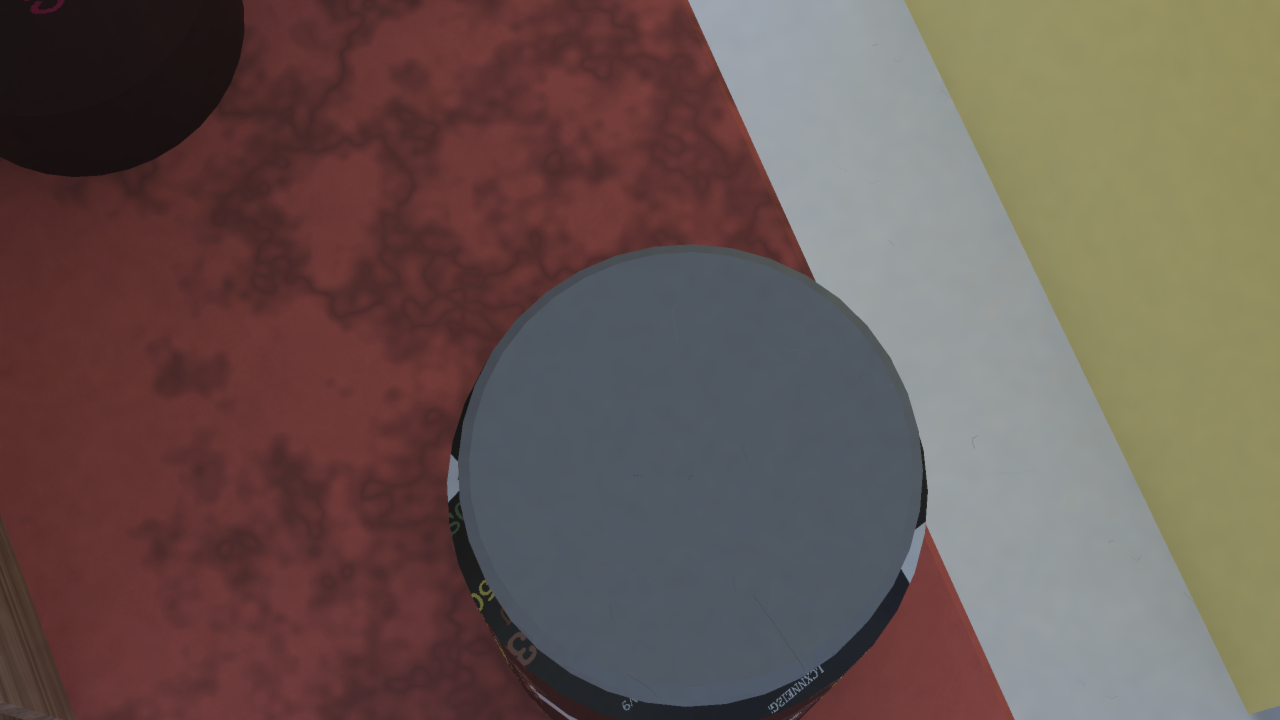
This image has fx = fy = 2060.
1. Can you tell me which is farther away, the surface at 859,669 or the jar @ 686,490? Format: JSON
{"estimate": "surface at 859,669"}
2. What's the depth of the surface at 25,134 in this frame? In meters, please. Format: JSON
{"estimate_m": 0.465}
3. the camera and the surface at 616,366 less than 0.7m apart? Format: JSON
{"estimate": true}
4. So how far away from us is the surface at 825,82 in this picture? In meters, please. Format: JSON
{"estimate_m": 1.424}
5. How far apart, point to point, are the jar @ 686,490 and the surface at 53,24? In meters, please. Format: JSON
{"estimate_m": 0.171}
